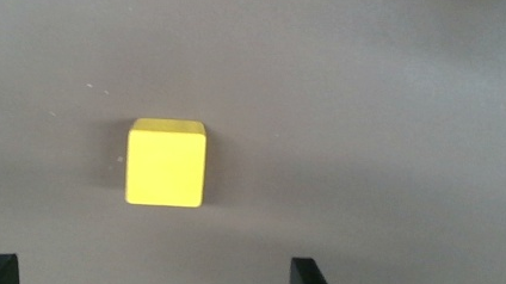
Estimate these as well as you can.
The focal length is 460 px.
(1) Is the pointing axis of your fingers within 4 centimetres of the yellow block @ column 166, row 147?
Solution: yes
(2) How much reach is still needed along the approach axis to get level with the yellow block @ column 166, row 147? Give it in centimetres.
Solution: approx. 13.5 centimetres
